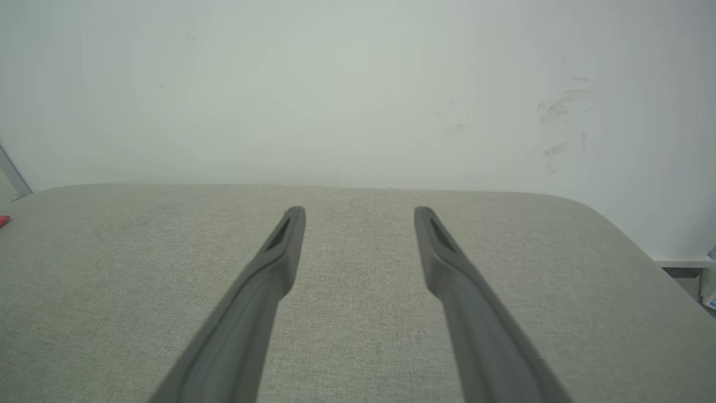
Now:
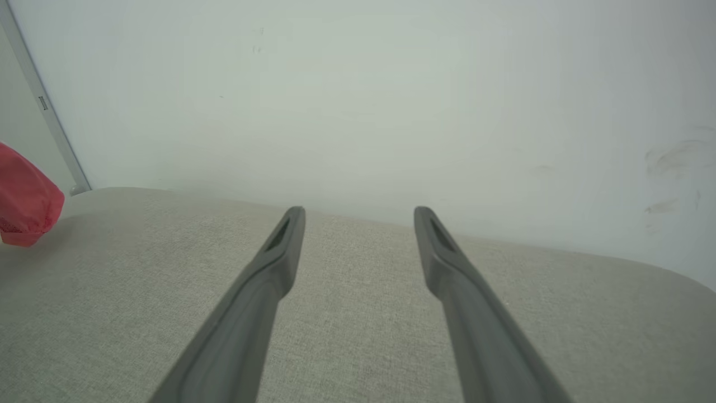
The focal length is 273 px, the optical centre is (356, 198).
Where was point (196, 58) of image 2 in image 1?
[127, 45]
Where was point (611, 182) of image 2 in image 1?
[512, 131]
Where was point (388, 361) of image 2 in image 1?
[322, 274]
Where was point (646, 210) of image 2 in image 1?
[544, 152]
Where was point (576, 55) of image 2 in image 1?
[472, 23]
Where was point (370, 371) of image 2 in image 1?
[307, 283]
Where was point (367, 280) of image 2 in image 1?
[307, 224]
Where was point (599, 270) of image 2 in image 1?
[498, 199]
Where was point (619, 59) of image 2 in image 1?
[506, 24]
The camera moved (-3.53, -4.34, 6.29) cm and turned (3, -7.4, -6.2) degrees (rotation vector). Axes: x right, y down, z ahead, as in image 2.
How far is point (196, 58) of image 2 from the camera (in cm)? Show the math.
In image 1: (127, 45)
Lens distortion: too large to triangulate
Depth ≈ 55.8 cm
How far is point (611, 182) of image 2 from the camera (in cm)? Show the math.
In image 1: (512, 131)
Lens distortion: too large to triangulate
Depth ≈ 45.6 cm
